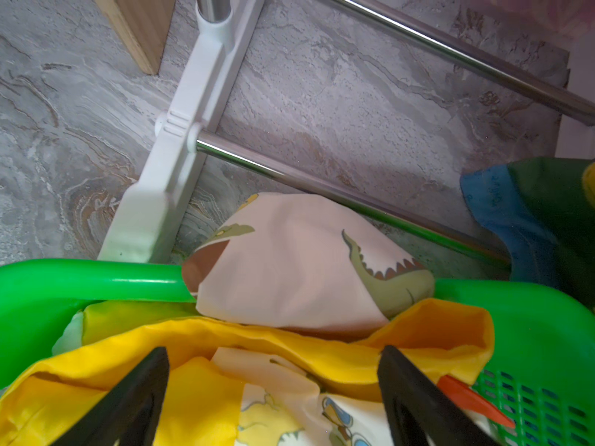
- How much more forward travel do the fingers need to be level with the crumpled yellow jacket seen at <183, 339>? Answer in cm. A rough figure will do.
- about 3 centimeters
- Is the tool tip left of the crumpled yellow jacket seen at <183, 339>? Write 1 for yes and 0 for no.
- 0
